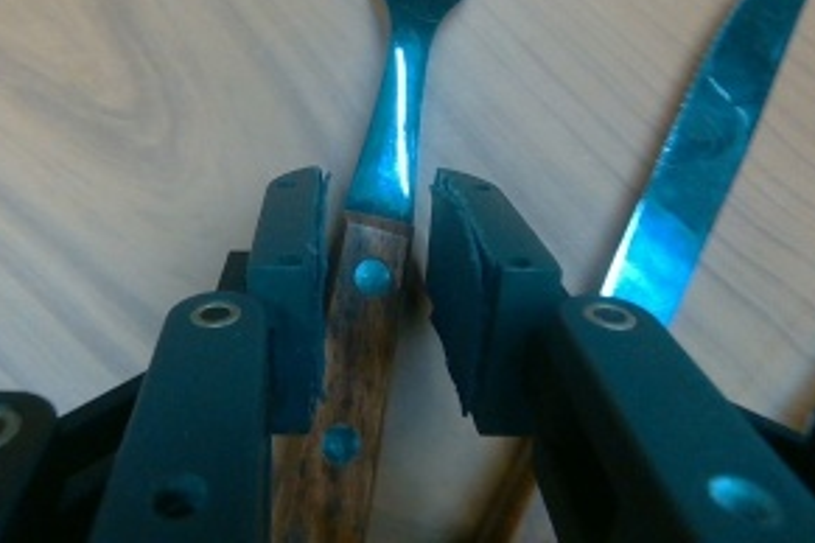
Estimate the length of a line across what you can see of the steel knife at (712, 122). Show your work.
Actual span ≈ 1.5 cm
Edges: (683, 110), (749, 138)
Span in the image = √((749 - 683)² + (138 - 110)²) = 72 px
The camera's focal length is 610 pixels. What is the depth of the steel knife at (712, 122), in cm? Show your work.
Depth = focal length × actual span / span in the image = 610 × 1.5 / 72 = 12.7 cm
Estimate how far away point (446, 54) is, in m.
0.122
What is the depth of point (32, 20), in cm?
11.4
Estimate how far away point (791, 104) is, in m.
0.127
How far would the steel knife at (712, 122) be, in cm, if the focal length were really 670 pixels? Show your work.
Depth = focal length × actual span / span in the image = 670 × 1.5 / 72 = 14.0 cm
